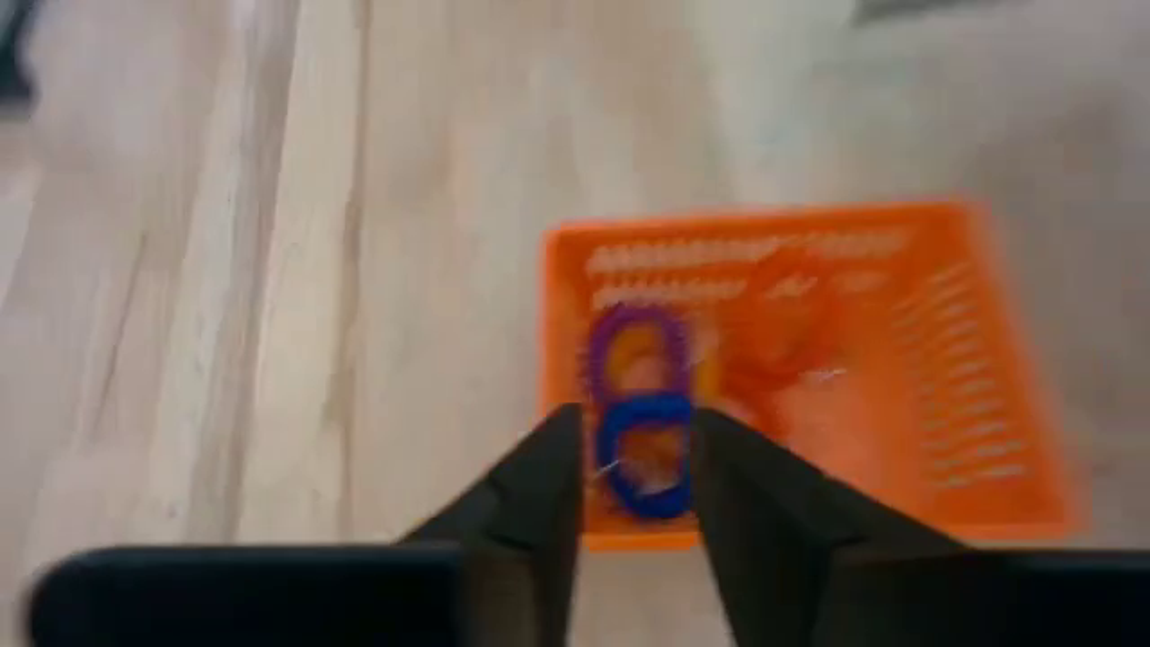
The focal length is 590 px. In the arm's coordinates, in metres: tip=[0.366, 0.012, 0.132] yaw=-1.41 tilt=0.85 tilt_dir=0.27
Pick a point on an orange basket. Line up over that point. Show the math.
Orange basket: at (901, 403)
Going straight down, the gripper lands at: (646, 522)
Offset right in the picture ≈ 0.105 m
Offset up in the picture ≈ 0.048 m
Picture right, in the arm's axes = (cos(yaw), sin(yaw)) = (cos(-1.41), sin(-1.41)) = (0.160, -0.987)
Picture up, in the arm's axes = (-sin(yaw), cos(yaw)) = (0.987, 0.160)
Move = offset right × picture right + offset up × picture up = 0.105 × (0.160, -0.987) + 0.048 × (0.987, 0.160) = (0.064, -0.096) m
Target = tip + move = (0.366, 0.012) + (0.064, -0.096) = (0.430, -0.084) m
Length of the move = √(0.064² + (-0.096)²) = 0.115 m
Lined up before the move (within 0.02 m)? 0.115 ≥ 0.02, so no
